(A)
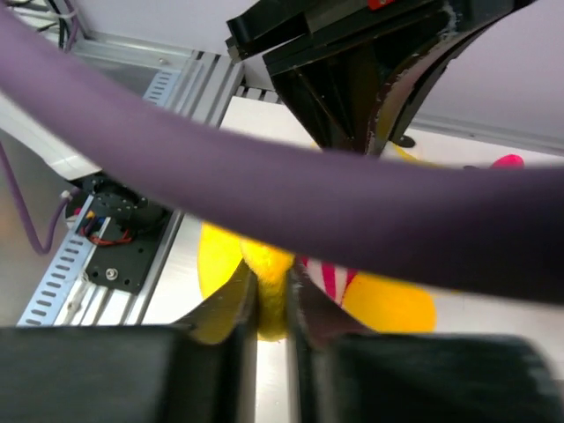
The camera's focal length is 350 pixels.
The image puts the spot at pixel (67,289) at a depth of 398 mm.
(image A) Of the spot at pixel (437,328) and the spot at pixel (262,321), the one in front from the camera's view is the spot at pixel (262,321).
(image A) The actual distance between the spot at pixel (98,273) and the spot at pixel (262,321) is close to 353 mm.
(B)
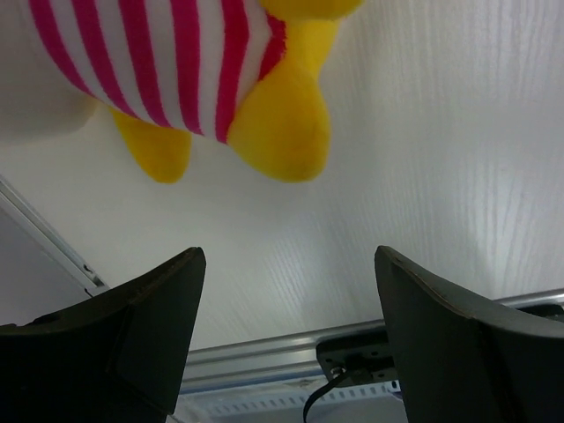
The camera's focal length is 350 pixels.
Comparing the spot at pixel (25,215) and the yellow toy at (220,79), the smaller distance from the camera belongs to the yellow toy at (220,79).
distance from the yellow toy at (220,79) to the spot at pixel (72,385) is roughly 80 mm
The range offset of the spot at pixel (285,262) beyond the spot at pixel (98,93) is 131 mm.
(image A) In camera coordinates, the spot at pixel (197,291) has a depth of 402 mm.
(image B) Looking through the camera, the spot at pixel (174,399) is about 112 mm away.
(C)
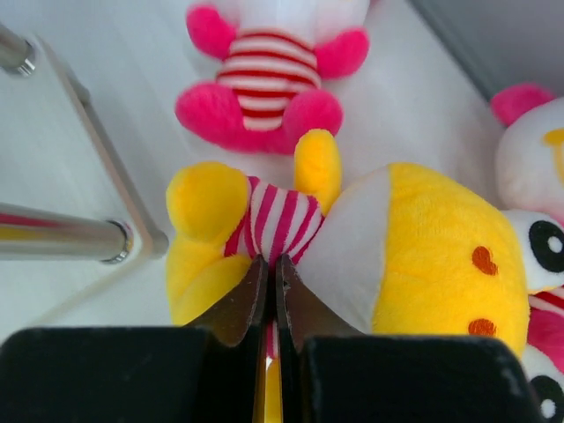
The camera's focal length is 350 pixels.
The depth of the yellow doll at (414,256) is 147 mm.
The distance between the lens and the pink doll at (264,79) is 234 mm.
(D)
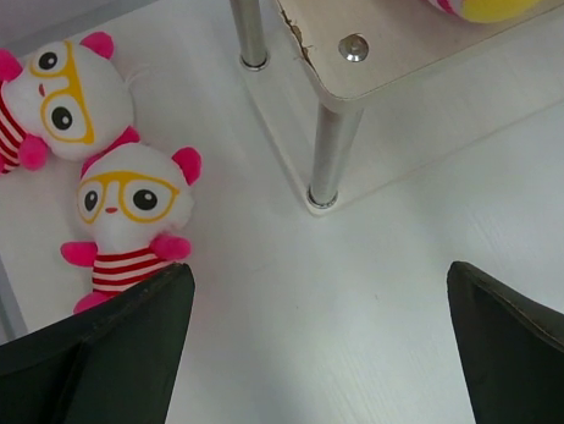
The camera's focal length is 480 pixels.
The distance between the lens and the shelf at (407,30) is 193 mm.
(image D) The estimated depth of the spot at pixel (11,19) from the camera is 557 mm.
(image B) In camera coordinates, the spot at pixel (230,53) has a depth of 92 mm.
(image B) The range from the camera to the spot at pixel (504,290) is 255 mm.
